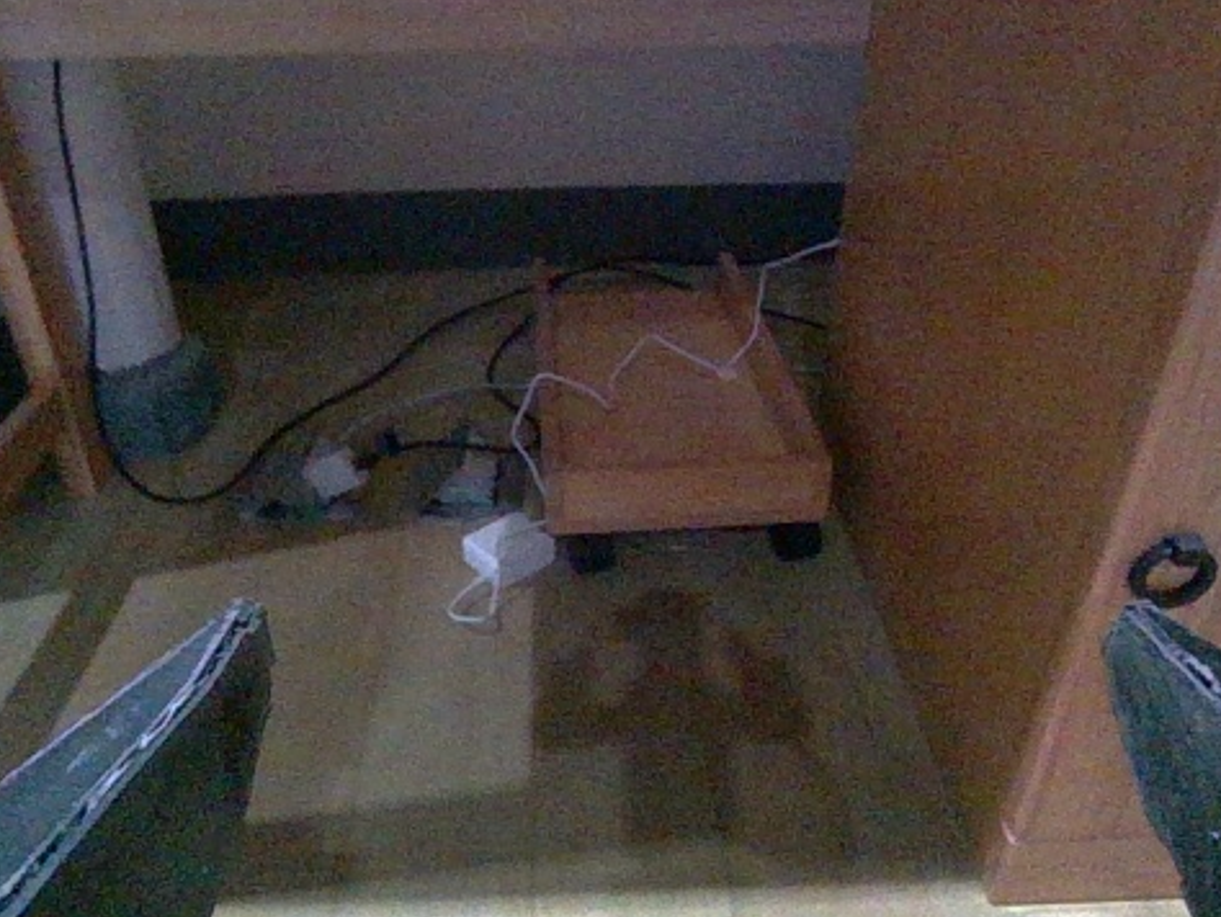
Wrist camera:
the white adapter seen at (506, 552) breadth ... 7.4 cm.
distance between the small wheeled wooden stand seen at (745, 426) and the white adapter seen at (506, 552) ... 28.7 cm.
